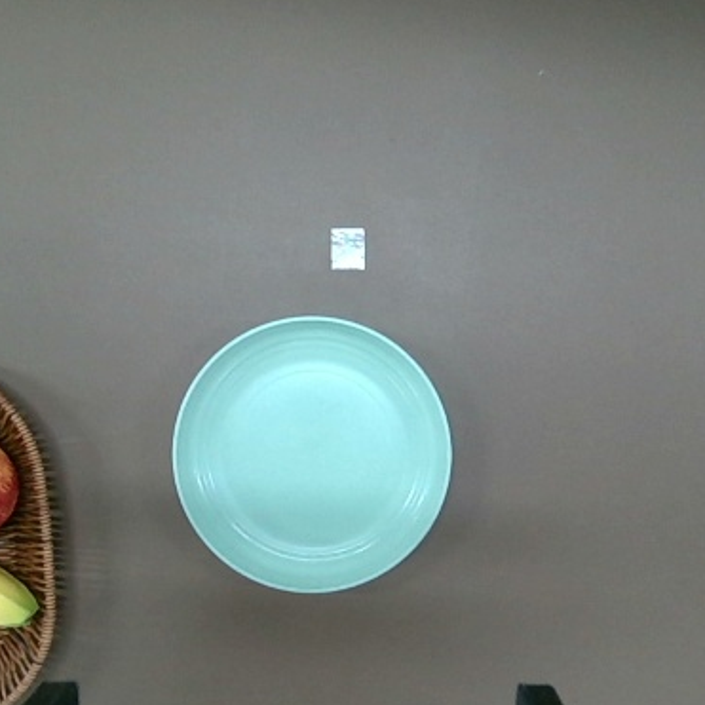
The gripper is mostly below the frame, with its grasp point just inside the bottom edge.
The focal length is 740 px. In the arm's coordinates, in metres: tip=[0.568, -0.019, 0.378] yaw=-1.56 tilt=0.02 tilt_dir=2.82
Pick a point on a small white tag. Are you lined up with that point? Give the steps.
Small white tag: pixel (346, 240)
Going straight down, the gripper lands at: (336, 448)
Gap right in the image ≈ 0.010 m
Gap up in the image ≈ 0.152 m
Image right, in the arm's axes = (cos(yaw), sin(yaw)) = (cos(-1.56), sin(-1.56)) = (0.011, -1.000)
Image up, in the arm's axes = (-sin(yaw), cos(yaw)) = (1.000, 0.011)
Move = gap right * image right + gap up * image up = 0.010 * (0.011, -1.000) + 0.152 * (1.000, 0.011) = (0.152, -0.008) m
Goal = tip + move = (0.568, -0.019) + (0.152, -0.008) = (0.720, -0.027) m
Distance to move = sqrt(0.152^2 + (-0.008)^2) = 0.152 m
Lined up (within 0.02 m)? 0.152 >= 0.02, so no
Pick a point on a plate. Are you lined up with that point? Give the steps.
Plate: pixel (312, 430)
Going straight down, the gripper lands at: (336, 448)
Gap right in the image ≈ -0.018 m
Gap up in the image ≈ 0.013 m
Image right, in the arm's axes = (cos(yaw), sin(yaw)) = (cos(-1.56), sin(-1.56)) = (0.011, -1.000)
Image up, in the arm's axes = (-sin(yaw), cos(yaw)) = (1.000, 0.011)
Move = gap right * image right + gap up * image up = -0.018 * (0.011, -1.000) + 0.013 * (1.000, 0.011) = (0.013, 0.018) m
Goal = tip + move = (0.568, -0.019) + (0.013, 0.018) = (0.581, -0.001) m
Distance to move = sqrt(0.013^2 + 0.018^2) = 0.022 m
Lined up (within 0.02 m)? 0.022 >= 0.02, so no
